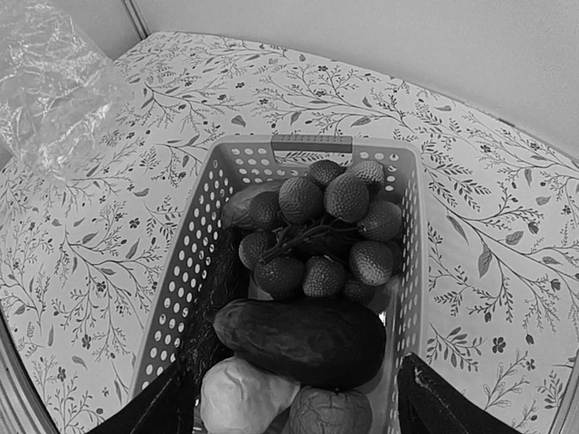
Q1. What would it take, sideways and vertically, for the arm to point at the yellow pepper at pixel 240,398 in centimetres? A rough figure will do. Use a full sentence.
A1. For the TCP to aim directly at the yellow pepper at pixel 240,398, the required in-plane correction is 4 centimeters left and 12 centimeters down.

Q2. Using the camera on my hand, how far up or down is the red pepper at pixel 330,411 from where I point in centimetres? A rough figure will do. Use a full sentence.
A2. Viewed through the wrist-mounted camera, the red pepper at pixel 330,411 is displaced vertically from the gripper's boresight by 11 centimeters down.

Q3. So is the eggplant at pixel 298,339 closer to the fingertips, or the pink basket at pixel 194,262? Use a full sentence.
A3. In the comparison of the eggplant at pixel 298,339 and the pink basket at pixel 194,262, the gripper's nearest is the eggplant.

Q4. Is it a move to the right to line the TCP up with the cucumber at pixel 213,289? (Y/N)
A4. N

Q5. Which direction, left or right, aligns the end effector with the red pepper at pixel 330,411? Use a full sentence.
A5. To reach the red pepper at pixel 330,411, the hand has to go right.

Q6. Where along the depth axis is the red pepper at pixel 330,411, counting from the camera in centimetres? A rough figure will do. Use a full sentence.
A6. Seen from the camera, the red pepper at pixel 330,411 lies at a depth of 18 centimeters.

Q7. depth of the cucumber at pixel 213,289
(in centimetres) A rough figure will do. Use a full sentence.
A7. Relative to the camera, the cucumber at pixel 213,289 sits at a depth of 27 centimeters.

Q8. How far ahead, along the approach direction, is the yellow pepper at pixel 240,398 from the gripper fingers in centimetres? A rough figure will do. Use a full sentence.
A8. In the gripper's forward direction, the gap from the tips to the yellow pepper at pixel 240,398 measures 6 centimeters.

